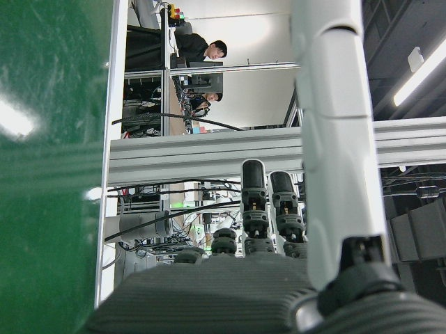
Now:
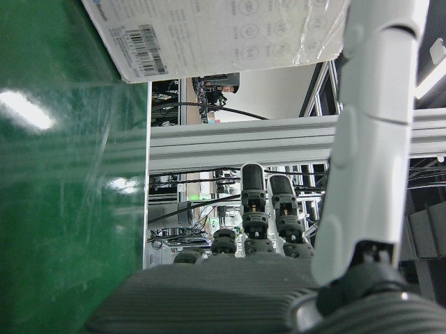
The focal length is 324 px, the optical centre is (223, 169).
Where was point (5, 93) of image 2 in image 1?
out of view
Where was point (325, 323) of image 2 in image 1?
on the gripper
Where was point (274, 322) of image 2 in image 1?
on the gripper
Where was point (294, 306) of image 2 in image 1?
on the gripper
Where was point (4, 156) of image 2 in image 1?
out of view
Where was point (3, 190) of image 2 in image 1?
out of view
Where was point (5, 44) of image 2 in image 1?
out of view
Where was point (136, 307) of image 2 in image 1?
on the gripper
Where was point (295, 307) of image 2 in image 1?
on the gripper
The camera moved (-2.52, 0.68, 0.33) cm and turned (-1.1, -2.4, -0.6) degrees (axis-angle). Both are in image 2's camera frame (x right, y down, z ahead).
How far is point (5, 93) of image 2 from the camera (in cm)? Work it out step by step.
Same point in image 1: out of view, so can't triangulate
Estimated depth ~ 11.5 cm
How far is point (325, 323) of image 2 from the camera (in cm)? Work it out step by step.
Same point in image 1: it moves with the camera, so can't triangulate
Estimated depth ~ 6.2 cm
